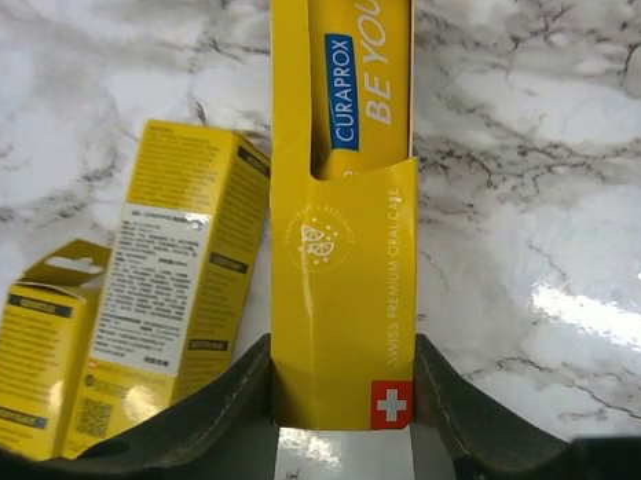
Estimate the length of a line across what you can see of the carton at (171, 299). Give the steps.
Real size ≈ 4.8 cm
Opposite edges: (105, 283), (240, 317)
Size in the image = √((240 − 105)² + (317 − 283)²) = 139 px
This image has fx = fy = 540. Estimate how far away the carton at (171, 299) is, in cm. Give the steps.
Distance from the camera = focal length × real size / size in the image = 540 × 4.8 / 139 = 18.6 cm
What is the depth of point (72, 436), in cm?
17.7
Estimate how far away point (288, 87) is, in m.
0.131
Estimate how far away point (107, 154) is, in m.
0.228
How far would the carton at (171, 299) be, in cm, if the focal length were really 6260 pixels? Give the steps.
Distance from the camera = focal length × real size / size in the image = 6260 × 4.8 / 139 = 216.2 cm
